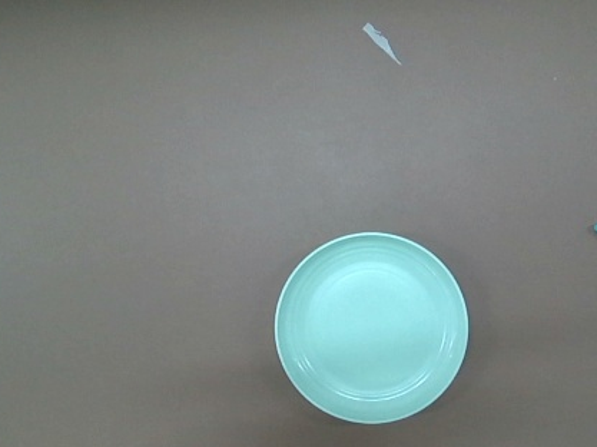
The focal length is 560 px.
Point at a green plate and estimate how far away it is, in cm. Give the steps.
Location: (371, 321)
Edge pixels: (275, 328), (467, 328)
Apparent span = 467 - 275 = 192 px
Real span ~ 19.6 cm
Distance = focal length * real span / apparent span = 560 * 19.6 / 192 = 57.2 cm
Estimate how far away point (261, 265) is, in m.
0.590
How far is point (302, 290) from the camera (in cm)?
58.1
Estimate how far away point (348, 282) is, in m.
0.586
